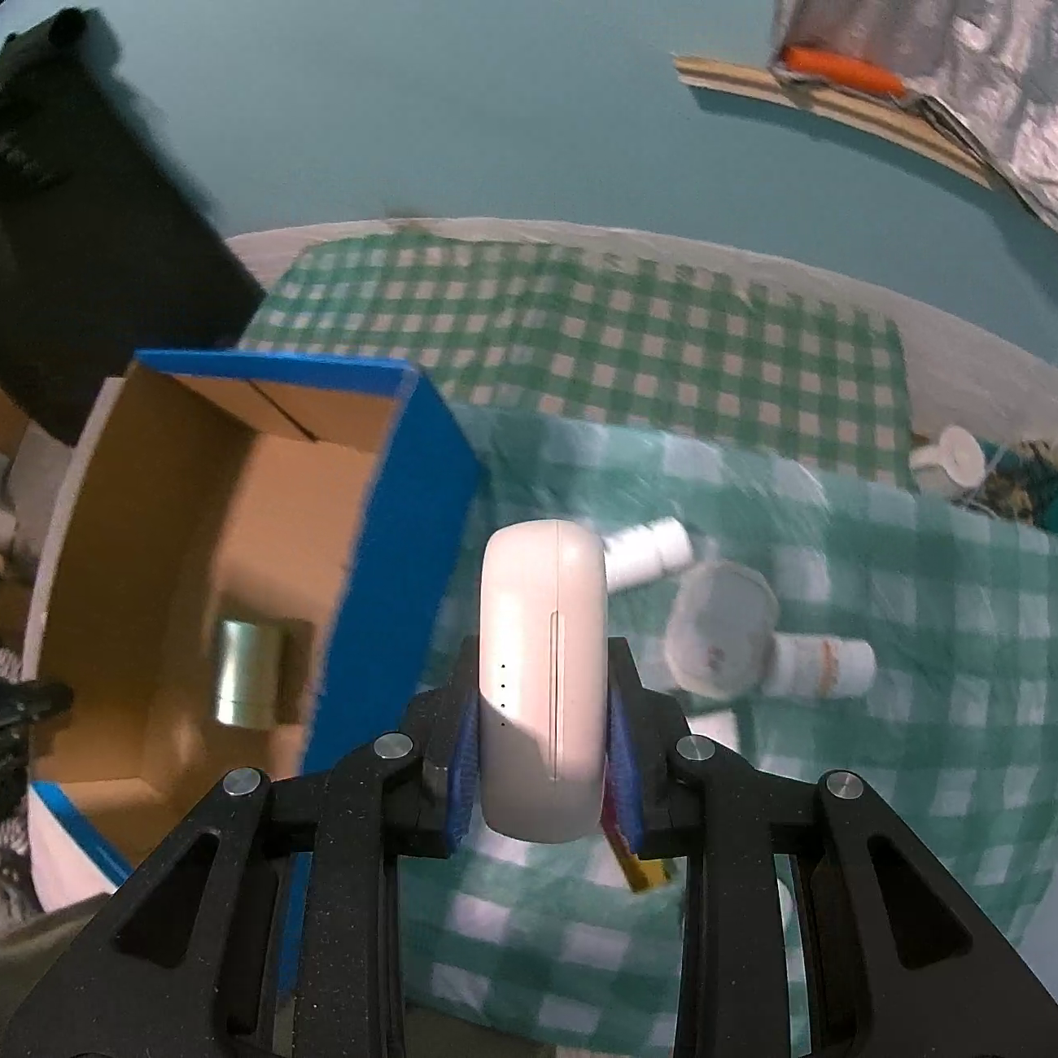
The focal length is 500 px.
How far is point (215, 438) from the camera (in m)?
0.32
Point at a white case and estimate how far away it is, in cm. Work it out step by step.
Location: (544, 676)
Endpoints: (479, 681), (607, 681)
Apparent size = 607 - 479 = 128 px
True size ≈ 2.6 cm
Depth = focal length · true size / apparent size = 500 · 2.6 / 128 = 10.2 cm
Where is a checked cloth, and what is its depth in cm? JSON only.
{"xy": [931, 652], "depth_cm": 22.5}
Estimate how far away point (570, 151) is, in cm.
56.1
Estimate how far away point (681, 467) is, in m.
0.28
